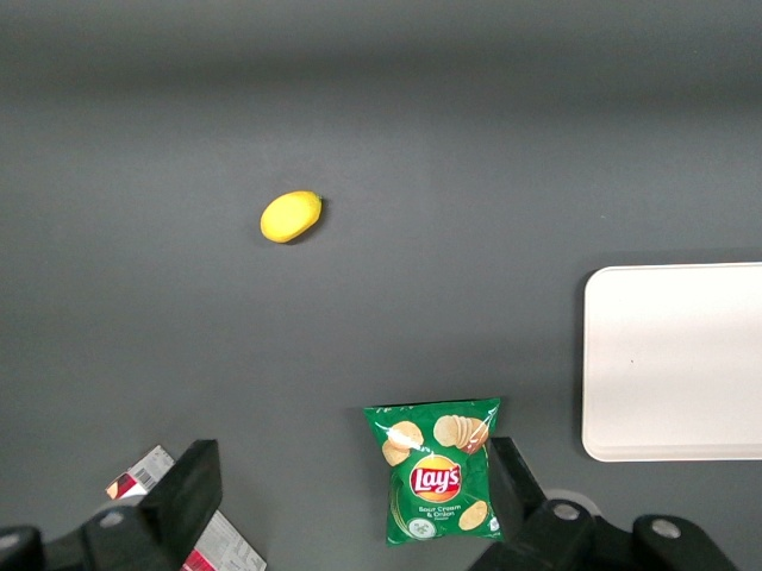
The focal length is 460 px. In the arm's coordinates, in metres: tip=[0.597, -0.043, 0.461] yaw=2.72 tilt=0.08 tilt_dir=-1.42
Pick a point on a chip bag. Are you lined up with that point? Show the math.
Chip bag: at (438, 468)
Spot straight below the gripper: (388, 299)
Gap right in the picture ≈ 0.058 m
Gap up in the picture ≈ -0.196 m
Picture right, in the arm's axes = (cos(yaw), sin(yaw)) = (cos(2.72), sin(2.72)) = (-0.912, 0.409)
Picture up, in the arm's axes = (-sin(yaw), cos(yaw)) = (-0.409, -0.912)
Move = gap right × picture right + gap up × picture up = 0.058 × (-0.912, 0.409) + (-0.196) × (-0.409, -0.912) = (0.027, 0.202) m
New position = tip + move = (0.597, -0.043) + (0.027, 0.202) = (0.624, 0.159) m
Length of the move = √(0.027² + 0.202²) = 0.204 m
Lined up (within 0.02 m)? 0.204 ≥ 0.02, so no
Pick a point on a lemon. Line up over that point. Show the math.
Lemon: at (291, 217)
Spot straight below the gripper: (388, 299)
Gap right in the picture ≈ -0.114 m
Gap up in the picture ≈ 0.105 m
Picture right, in the arm's axes = (cos(yaw), sin(yaw)) = (cos(2.72), sin(2.72)) = (-0.912, 0.409)
Picture up, in the arm's axes = (-sin(yaw), cos(yaw)) = (-0.409, -0.912)
Move = gap right × picture right + gap up × picture up = -0.114 × (-0.912, 0.409) + 0.105 × (-0.409, -0.912) = (0.061, -0.142) m
New position = tip + move = (0.597, -0.043) + (0.061, -0.142) = (0.658, -0.185) m
Length of the move = √(0.061² + (-0.142)²) = 0.155 m
Lined up before the move (within 0.02 m)? 0.155 ≥ 0.02, so no
